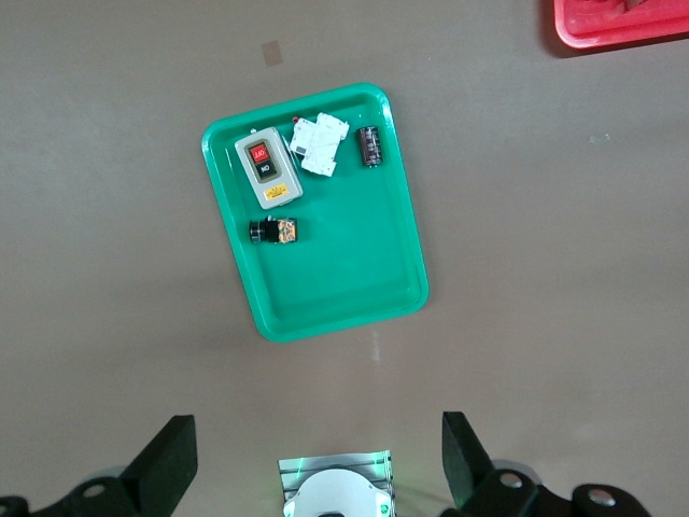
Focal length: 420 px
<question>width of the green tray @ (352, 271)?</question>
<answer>26.3 cm.</answer>
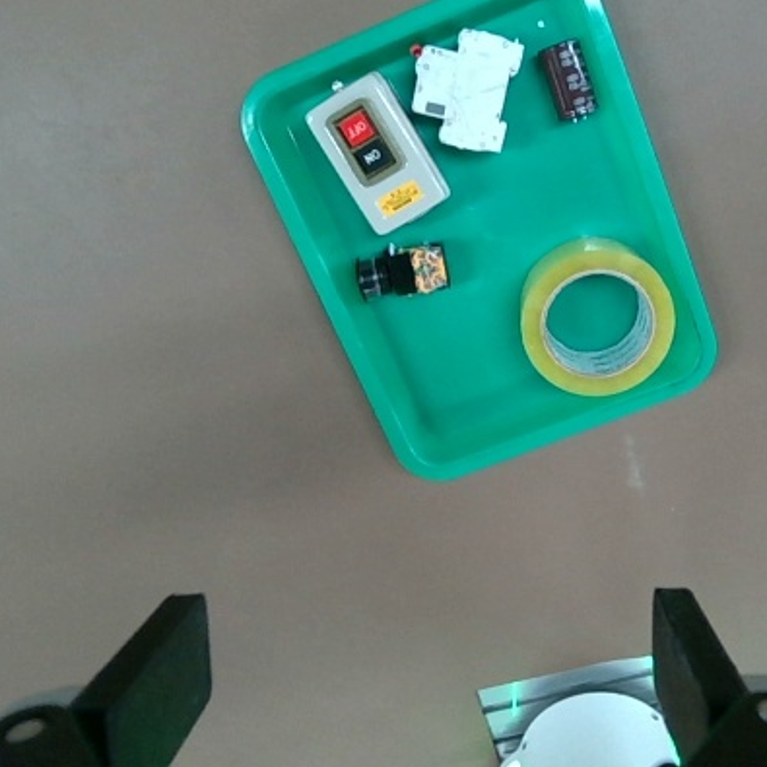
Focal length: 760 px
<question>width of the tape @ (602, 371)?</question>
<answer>11.1 cm.</answer>
